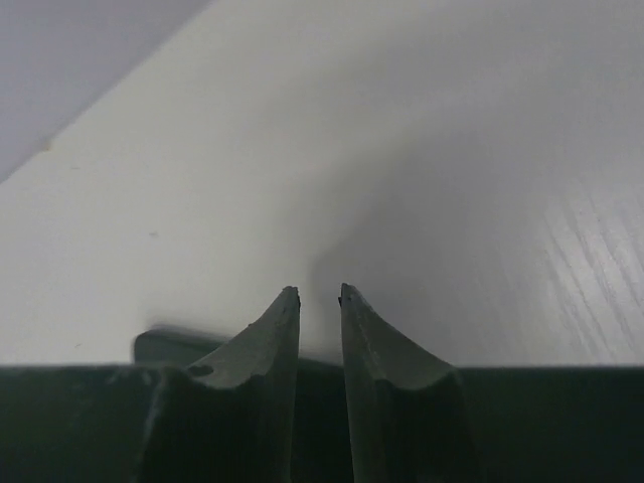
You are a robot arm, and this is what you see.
> Between the spot at pixel (351, 88) and the spot at pixel (308, 169), what's the distance (cm)? No need to be exact. Answer in a sentence.
In the real scene, the spot at pixel (351, 88) and the spot at pixel (308, 169) are separated by 4 cm, point to point.
> Need depth of the spot at pixel (55, 372) from the camera. Give it in cm. No need to be exact. Answer in a sentence.
The camera is separated from the spot at pixel (55, 372) by 3 cm.
> Is it more than 7 cm from the camera to the spot at pixel (351, 88)? True or false?
True.
> Work out how far the spot at pixel (308, 169) is from the camera's viewpoint. Give it in cm. No need to be exact. Answer in a sentence.
The distance between the lens and the spot at pixel (308, 169) is 16 cm.
> How far is the spot at pixel (37, 44) from me, looking through this camera (cm)? No need to be exact. Answer in a sentence.
The spot at pixel (37, 44) has a depth from the camera of 16 cm.
> distance from camera to the spot at pixel (20, 91) (cm)? No need to be exact. Answer in a sentence.
Judging by eye, the spot at pixel (20, 91) is 18 cm from the camera.
> distance from camera to the spot at pixel (199, 174) (cm)? No need to be exact. Answer in a sentence.
Judging by eye, the spot at pixel (199, 174) is 18 cm from the camera.
> Depth to the spot at pixel (272, 283), please. Give it in cm. No need to be exact. Answer in a sentence.
The distance from the camera to the spot at pixel (272, 283) comes out to 18 cm.
